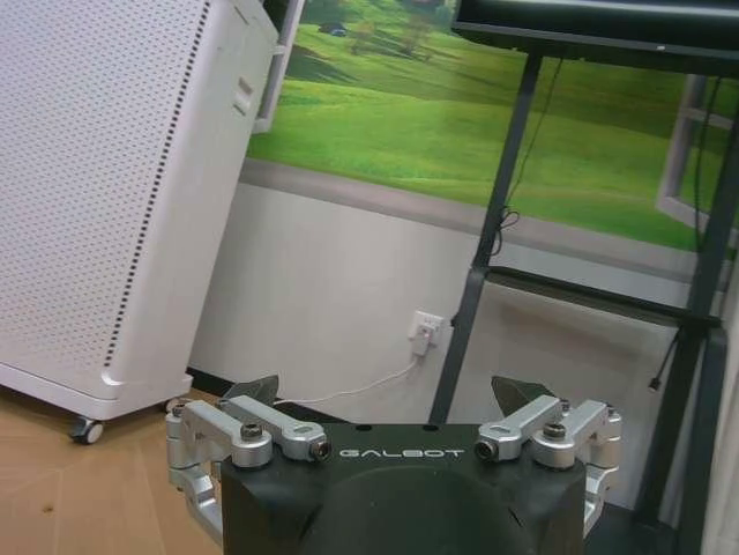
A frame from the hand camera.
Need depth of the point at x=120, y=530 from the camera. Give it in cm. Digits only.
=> 70.9
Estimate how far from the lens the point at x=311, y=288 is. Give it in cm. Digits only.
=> 141.0
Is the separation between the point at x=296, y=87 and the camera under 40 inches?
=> No
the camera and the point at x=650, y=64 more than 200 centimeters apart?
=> No
